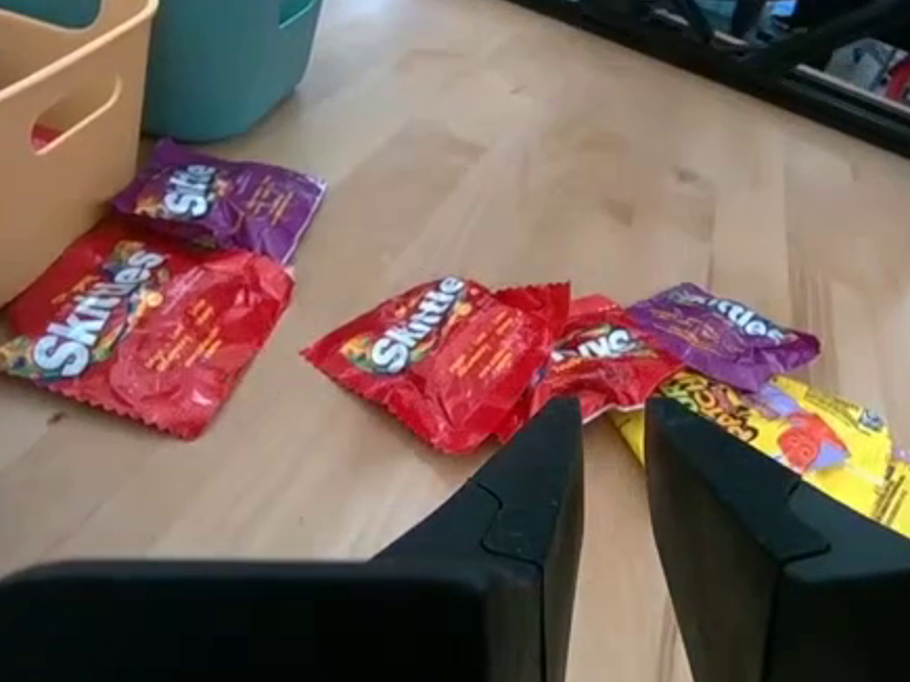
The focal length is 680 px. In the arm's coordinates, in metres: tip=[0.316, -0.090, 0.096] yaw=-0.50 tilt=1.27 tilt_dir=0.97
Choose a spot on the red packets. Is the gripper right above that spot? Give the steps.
Red packets: pixel (444, 350)
Going straight down, the gripper lands: below the picture
Error right in the picture: about -0.024 m
Error up in the picture: about 0.106 m
Picture right, in the arm's axes = (cos(yaw), sin(yaw)) = (cos(-0.50), sin(-0.50)) = (0.878, -0.479)
Picture up, in the arm's axes = (-sin(yaw), cos(yaw)) = (0.479, 0.878)
Move = error right * picture right + error up * picture up = -0.024 * (0.878, -0.479) + 0.106 * (0.479, 0.878) = (0.030, 0.105) m
Target = tip + move = (0.316, -0.090) + (0.030, 0.105) = (0.346, 0.015) m
Distance to move = sqrt(0.030^2 + 0.105^2) = 0.109 m
Lined up (within 0.02 m)? 0.109 >= 0.02, so no
